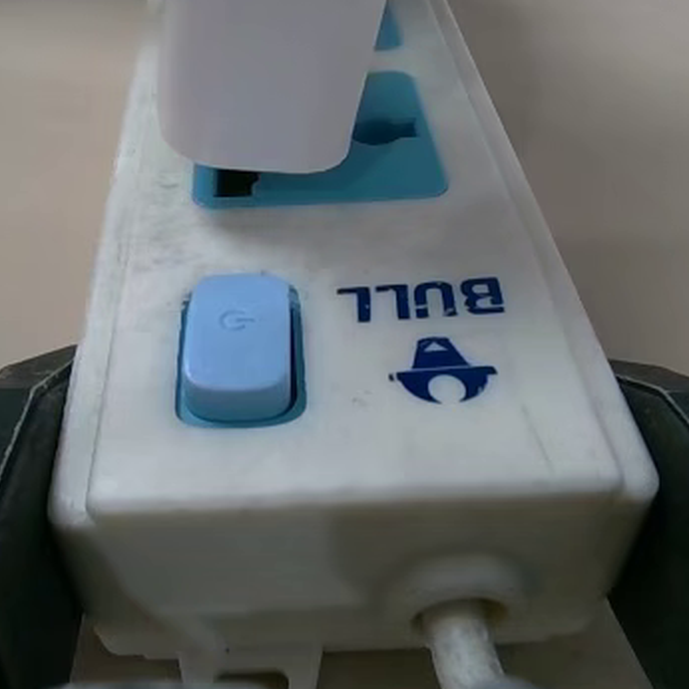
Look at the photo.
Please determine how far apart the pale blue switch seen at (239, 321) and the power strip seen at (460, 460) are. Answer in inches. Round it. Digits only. 1
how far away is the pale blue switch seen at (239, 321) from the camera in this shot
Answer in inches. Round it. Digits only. 3
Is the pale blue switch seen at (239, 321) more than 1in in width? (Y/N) N
